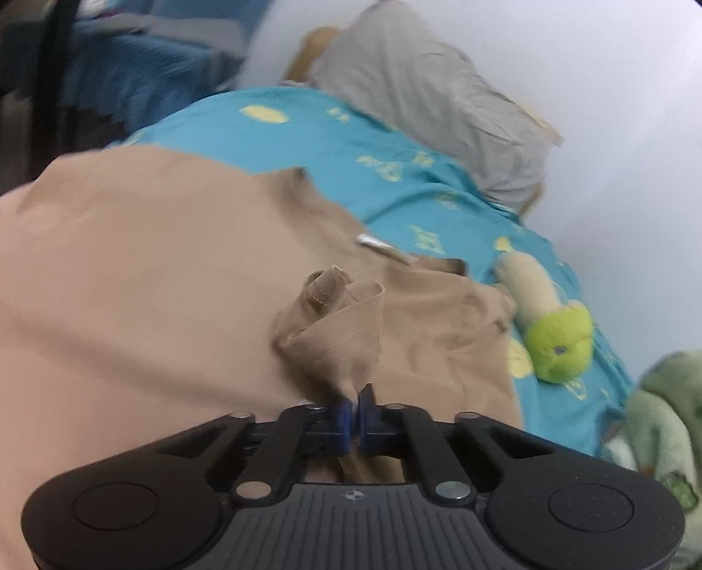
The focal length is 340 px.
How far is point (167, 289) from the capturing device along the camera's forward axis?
159 millimetres

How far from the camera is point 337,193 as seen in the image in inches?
14.39

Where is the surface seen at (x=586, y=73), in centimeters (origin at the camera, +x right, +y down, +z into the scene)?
(74.9, -70.3, 73.1)

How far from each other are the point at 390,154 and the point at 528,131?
1.674 ft

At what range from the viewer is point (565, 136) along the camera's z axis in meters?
0.881

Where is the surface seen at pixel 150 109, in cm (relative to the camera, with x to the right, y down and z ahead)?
(-44.9, -40.4, 59.4)

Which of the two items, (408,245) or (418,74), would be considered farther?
(418,74)

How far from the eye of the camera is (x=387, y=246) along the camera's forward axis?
0.315m

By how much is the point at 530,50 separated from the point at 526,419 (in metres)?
1.029

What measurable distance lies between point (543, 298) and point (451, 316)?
213 mm

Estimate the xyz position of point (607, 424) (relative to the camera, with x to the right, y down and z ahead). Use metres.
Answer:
(0.374, 0.196, 0.357)

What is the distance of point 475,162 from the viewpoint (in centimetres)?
76.4

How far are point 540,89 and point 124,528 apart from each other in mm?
1186

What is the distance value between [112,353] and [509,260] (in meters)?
0.445

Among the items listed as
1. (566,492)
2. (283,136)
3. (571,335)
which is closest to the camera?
(566,492)

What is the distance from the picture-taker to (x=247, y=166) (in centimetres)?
32.2

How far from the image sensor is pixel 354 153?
0.481m

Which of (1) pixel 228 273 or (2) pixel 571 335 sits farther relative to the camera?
(2) pixel 571 335

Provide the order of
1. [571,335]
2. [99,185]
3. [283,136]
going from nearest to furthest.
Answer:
[99,185] → [571,335] → [283,136]

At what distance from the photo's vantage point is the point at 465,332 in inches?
9.45

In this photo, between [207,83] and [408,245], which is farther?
[207,83]

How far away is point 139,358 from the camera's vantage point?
0.126 m

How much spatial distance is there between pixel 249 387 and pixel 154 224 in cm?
11.8
